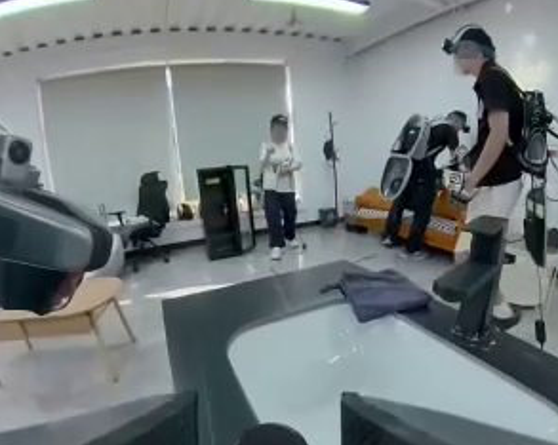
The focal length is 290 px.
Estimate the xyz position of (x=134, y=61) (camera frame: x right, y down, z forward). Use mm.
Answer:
(-1705, -1953, 3021)

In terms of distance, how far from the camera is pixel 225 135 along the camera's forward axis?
3559 millimetres

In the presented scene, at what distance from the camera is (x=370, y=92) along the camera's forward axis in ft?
12.68

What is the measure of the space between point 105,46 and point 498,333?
4.14 m

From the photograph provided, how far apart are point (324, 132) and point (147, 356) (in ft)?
11.78

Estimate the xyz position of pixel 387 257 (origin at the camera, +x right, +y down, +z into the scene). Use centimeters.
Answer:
(110.0, 34.6, 279.4)

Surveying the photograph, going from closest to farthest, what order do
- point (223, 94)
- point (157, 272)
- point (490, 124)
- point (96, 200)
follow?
point (490, 124)
point (157, 272)
point (96, 200)
point (223, 94)

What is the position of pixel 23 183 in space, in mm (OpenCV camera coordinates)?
(-188, -33, 171)

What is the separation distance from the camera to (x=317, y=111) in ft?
12.97

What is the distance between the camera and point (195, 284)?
244.8 cm

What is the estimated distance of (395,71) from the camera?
11.275 feet

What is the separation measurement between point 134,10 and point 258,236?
2.96 metres

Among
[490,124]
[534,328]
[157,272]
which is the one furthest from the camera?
[157,272]

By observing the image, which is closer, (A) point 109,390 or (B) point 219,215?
(A) point 109,390

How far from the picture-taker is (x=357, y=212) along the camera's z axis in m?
3.91

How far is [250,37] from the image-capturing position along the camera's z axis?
348.1 centimetres

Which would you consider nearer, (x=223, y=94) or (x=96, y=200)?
(x=96, y=200)

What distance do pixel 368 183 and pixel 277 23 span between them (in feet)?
8.30

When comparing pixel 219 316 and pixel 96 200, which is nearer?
pixel 219 316

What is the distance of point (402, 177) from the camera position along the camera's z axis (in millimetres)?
2535

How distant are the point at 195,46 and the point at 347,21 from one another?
1961mm

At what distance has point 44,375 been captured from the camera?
4.000ft

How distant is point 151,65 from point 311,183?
2.58 m
